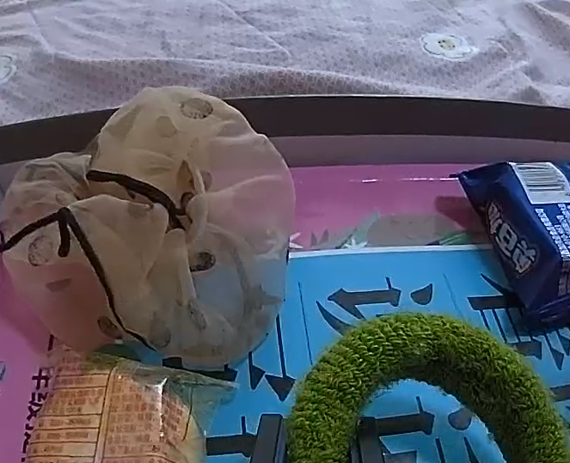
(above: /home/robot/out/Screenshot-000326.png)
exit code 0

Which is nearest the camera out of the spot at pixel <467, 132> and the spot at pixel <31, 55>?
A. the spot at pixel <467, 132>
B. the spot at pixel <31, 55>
A
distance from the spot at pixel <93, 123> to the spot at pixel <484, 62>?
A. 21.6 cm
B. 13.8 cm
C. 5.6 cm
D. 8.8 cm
A
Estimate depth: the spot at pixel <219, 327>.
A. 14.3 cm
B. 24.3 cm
A
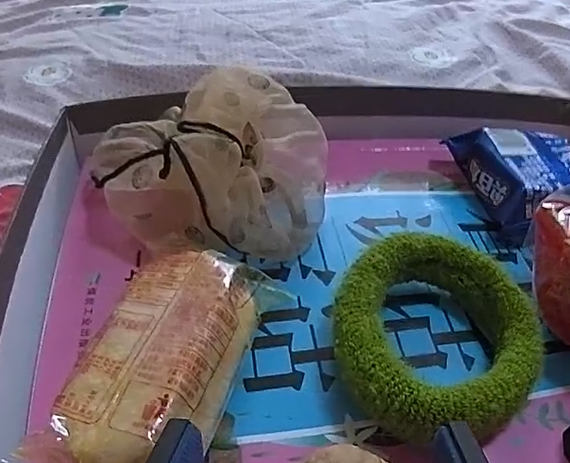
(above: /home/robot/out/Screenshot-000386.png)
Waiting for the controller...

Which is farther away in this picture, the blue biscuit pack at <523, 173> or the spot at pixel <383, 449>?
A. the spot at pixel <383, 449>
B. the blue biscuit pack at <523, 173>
B
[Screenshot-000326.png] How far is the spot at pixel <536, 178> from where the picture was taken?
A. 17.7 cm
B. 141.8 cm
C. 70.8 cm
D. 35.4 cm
A
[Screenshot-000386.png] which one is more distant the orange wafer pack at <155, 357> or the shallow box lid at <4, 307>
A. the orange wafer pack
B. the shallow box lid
B
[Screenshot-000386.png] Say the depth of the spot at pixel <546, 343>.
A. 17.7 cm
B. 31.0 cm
A
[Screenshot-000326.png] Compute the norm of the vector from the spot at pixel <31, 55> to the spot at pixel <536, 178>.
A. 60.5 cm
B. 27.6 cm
B
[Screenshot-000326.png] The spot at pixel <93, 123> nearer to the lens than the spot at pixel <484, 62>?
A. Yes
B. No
A
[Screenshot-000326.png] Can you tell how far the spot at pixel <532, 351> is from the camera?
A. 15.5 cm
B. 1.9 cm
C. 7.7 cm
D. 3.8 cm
A
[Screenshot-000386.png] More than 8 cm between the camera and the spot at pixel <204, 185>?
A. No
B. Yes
B
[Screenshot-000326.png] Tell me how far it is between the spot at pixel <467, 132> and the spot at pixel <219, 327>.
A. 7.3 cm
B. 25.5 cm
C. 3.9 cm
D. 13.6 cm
D
